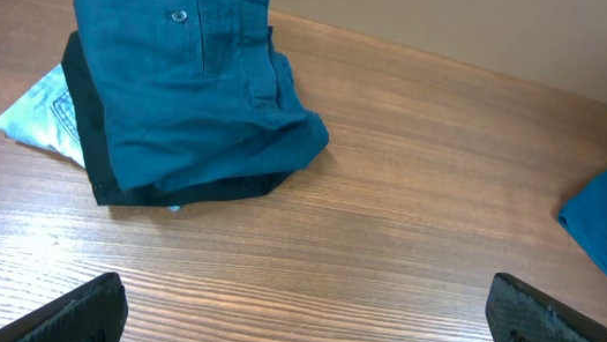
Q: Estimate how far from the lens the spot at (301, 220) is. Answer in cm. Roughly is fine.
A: Approximately 51 cm.
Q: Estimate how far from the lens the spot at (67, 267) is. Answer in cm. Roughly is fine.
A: Approximately 41 cm.
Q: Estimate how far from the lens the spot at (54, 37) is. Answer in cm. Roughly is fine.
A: Approximately 54 cm.
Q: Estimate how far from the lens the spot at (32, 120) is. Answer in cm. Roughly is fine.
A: Approximately 45 cm.
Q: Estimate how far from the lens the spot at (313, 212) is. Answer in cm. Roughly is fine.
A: Approximately 52 cm.
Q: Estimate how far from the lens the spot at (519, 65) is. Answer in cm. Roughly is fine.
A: Approximately 76 cm.
